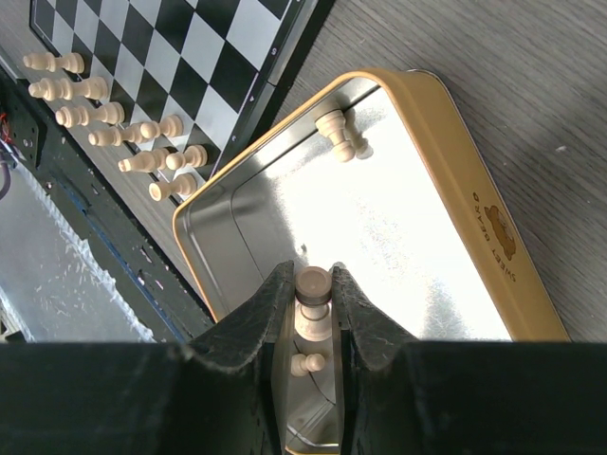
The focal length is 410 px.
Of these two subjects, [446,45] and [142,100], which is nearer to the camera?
[446,45]

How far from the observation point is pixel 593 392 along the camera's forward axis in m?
0.031

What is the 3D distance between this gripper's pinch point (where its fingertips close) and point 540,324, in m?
0.106

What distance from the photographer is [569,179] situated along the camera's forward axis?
0.585 ft

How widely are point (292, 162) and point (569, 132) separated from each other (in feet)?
0.509

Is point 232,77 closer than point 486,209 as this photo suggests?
No

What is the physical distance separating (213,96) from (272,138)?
8.1 centimetres

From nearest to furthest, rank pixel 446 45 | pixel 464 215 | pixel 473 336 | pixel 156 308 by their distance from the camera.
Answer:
pixel 464 215, pixel 446 45, pixel 473 336, pixel 156 308

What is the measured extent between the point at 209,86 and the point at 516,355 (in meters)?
0.277

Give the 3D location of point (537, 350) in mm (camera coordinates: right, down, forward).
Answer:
(20, 10, 33)

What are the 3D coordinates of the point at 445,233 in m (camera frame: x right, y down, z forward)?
(0.077, 0.003, 0.219)

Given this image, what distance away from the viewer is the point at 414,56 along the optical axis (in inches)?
8.05

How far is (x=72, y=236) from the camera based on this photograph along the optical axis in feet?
1.692

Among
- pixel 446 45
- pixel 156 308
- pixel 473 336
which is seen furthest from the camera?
pixel 156 308

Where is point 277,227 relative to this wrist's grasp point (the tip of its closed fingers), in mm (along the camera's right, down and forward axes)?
(-22, -18, 143)

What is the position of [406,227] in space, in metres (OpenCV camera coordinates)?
(0.059, 0.000, 0.232)

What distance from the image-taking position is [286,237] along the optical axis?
29.1 cm

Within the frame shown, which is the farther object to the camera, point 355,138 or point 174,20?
point 174,20

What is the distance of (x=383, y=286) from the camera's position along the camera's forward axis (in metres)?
0.254

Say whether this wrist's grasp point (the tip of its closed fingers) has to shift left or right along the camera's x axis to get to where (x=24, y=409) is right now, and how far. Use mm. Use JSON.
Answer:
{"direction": "left", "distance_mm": 25}

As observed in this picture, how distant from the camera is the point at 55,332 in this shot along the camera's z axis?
2.168 ft

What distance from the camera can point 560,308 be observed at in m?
0.196

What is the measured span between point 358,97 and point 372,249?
9.0cm

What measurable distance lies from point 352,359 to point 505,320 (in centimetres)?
11.3

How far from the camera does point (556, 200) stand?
0.184m

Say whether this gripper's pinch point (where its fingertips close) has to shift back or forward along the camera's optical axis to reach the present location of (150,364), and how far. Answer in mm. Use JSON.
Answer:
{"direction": "back", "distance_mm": 116}

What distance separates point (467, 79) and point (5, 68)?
54.3 centimetres
